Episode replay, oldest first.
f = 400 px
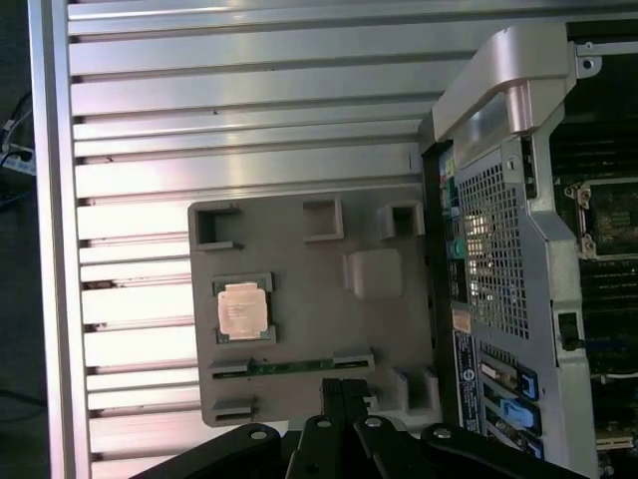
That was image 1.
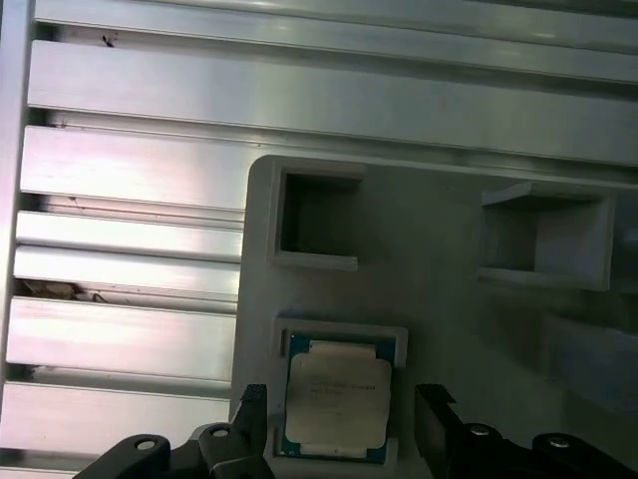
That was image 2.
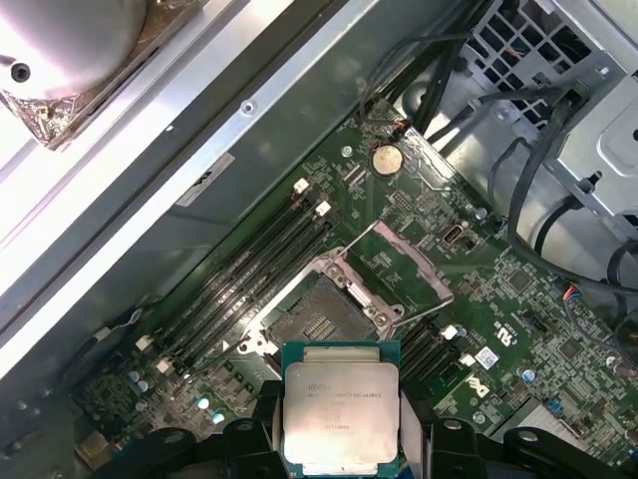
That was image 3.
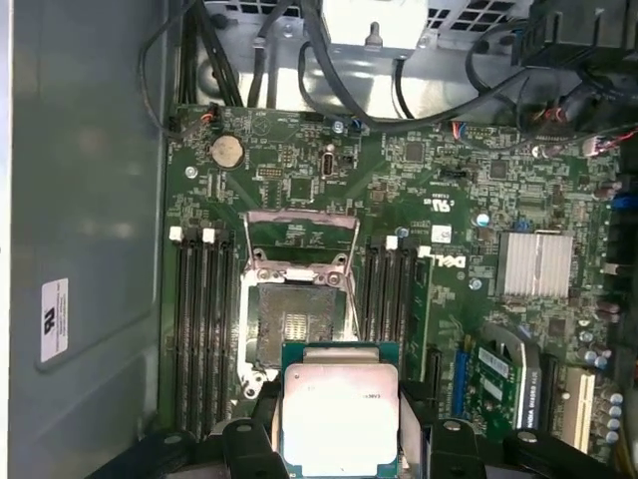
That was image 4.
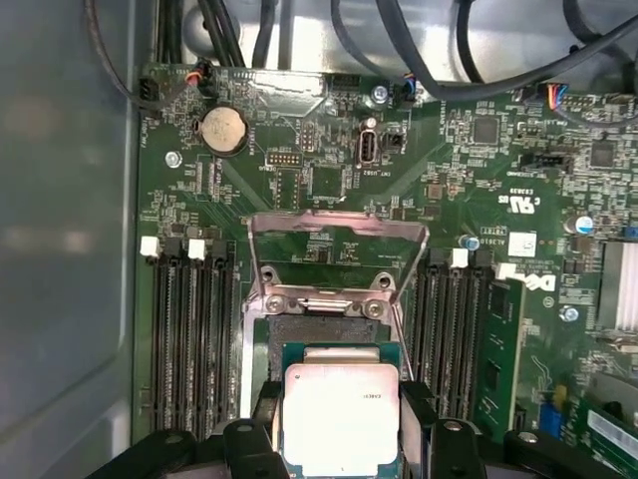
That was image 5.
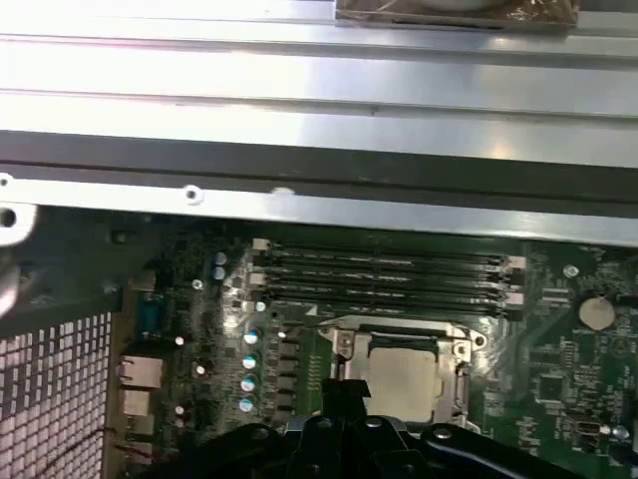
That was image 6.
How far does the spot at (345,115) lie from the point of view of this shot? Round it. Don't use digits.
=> twenty-seven centimetres
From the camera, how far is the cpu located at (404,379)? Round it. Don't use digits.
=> twenty-four centimetres
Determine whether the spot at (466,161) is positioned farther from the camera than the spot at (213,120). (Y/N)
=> N
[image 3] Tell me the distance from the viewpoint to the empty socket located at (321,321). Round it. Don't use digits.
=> twenty-seven centimetres
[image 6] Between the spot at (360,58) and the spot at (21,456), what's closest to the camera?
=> the spot at (21,456)
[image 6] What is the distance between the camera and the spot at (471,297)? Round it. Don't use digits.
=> twenty-four centimetres
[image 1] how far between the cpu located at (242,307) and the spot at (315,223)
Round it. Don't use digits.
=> ten centimetres
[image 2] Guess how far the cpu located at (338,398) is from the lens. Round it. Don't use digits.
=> sixteen centimetres
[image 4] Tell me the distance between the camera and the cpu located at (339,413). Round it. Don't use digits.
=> fifteen centimetres
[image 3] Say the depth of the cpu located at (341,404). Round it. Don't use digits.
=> fifteen centimetres
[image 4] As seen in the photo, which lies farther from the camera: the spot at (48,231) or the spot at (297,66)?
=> the spot at (297,66)
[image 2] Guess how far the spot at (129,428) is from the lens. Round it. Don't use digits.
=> eighteen centimetres
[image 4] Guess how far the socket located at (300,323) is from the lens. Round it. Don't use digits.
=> twenty-seven centimetres
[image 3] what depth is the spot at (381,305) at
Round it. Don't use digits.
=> twenty-six centimetres
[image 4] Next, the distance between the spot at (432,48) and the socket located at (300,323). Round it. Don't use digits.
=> twenty-one centimetres
